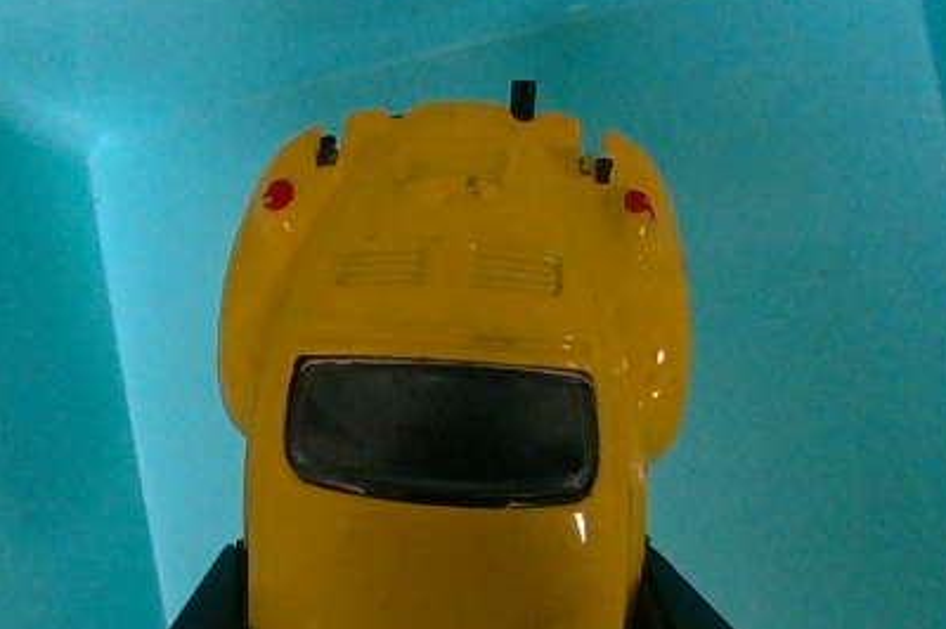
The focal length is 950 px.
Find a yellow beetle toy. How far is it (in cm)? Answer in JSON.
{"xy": [443, 490], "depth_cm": 7.7}
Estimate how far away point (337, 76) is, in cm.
25.2
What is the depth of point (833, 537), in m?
0.23
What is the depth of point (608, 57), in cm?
24.2
